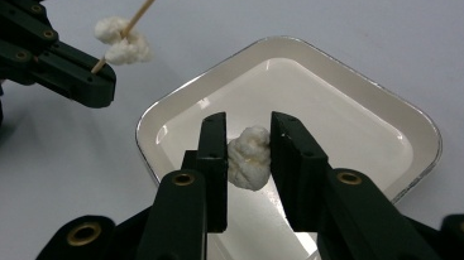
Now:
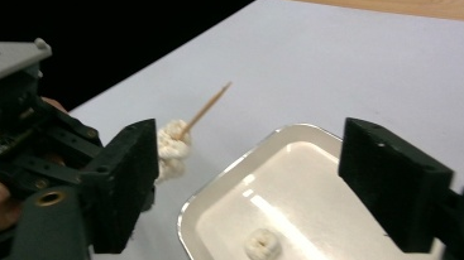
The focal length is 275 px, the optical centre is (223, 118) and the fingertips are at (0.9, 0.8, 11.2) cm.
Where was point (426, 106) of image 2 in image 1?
[420, 32]
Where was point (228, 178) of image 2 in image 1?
[194, 89]
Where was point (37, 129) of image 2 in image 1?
out of view
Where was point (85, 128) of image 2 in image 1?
[28, 1]
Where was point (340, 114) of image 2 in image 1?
[329, 34]
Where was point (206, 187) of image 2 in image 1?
[171, 94]
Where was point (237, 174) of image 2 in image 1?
[205, 87]
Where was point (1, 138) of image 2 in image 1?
out of view
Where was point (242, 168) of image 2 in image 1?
[211, 80]
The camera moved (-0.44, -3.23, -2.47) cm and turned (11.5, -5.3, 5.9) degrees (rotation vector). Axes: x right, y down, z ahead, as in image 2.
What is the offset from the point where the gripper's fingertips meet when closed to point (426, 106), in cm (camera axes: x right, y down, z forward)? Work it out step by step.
In image 1: (420, 32)
Lens distortion: small
With the camera's turn undone = (420, 32) rotated by (-11.5, 5.3, -5.9) degrees = (442, 65)
Parallax in y = 65 - 106 = -41 px
Pixels from centre = 65 - 118 = -53 px
Depth = (focal length * move down - pixels from centre * move ahead) / parallax = (275 * (-3.23) - (-53) * (-2.47)) / (-41) = (-888.25 - 130.91) / (-41) = -1019.16 / (-41) = 24.9 cm
Right of the camera ≈ 18.6 cm
Down from the camera ≈ -1.0 cm
From the fingertips = (right, down, depth) - fingertips = (18.6, -1.0, 24.9) - (0.9, 0.8, 11.2) = (17.7, -1.8, 13.7) cm
Between the fingers? no
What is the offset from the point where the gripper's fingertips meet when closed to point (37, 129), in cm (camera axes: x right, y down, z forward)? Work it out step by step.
In image 1: out of view, so can't triangulate
Depth by eye ≈ 18.5 cm
Right of the camera ≈ -12.7 cm
Down from the camera ≈ 0.8 cm
From the fingertips = (right, down, depth) - fingertips = (-12.7, 0.8, 18.5) - (0.9, 0.8, 11.2) = (-13.6, 0.0, 7.3) cm
Between the fingers? no
